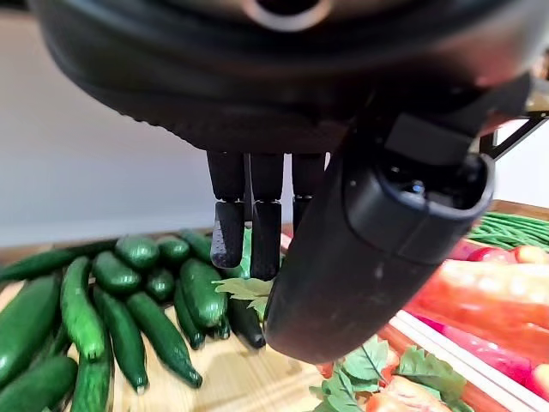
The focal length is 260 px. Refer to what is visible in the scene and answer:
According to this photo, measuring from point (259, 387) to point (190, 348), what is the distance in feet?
0.317

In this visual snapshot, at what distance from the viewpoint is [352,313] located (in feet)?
0.239

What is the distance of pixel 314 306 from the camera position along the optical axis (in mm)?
76

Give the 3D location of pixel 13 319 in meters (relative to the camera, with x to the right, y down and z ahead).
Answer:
(-0.274, 0.104, 0.254)

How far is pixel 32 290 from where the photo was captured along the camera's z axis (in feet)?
0.997

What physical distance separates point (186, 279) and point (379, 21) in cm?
36.4

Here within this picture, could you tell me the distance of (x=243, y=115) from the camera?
6.1cm

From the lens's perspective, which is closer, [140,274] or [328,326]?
[328,326]

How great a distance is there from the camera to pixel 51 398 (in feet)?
0.663

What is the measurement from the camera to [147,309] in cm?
31.0

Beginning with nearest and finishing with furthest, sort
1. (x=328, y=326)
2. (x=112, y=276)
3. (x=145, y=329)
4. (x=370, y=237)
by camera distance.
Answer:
(x=370, y=237) < (x=328, y=326) < (x=145, y=329) < (x=112, y=276)

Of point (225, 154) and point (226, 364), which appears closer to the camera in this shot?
point (225, 154)

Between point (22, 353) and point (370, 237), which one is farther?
point (22, 353)

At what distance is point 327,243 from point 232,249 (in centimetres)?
8.7

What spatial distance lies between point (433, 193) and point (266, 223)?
10.2cm

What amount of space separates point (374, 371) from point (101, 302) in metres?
0.312

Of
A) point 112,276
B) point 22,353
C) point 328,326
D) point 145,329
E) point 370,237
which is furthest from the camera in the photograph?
point 112,276

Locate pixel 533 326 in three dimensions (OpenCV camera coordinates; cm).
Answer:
(15.1, 6.8, 15.7)

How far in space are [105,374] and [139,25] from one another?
0.290 meters

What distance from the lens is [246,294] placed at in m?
0.158

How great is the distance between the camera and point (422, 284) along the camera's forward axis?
6.4cm

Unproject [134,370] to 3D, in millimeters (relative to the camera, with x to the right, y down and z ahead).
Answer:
(-143, 145, 243)

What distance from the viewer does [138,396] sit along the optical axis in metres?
0.231
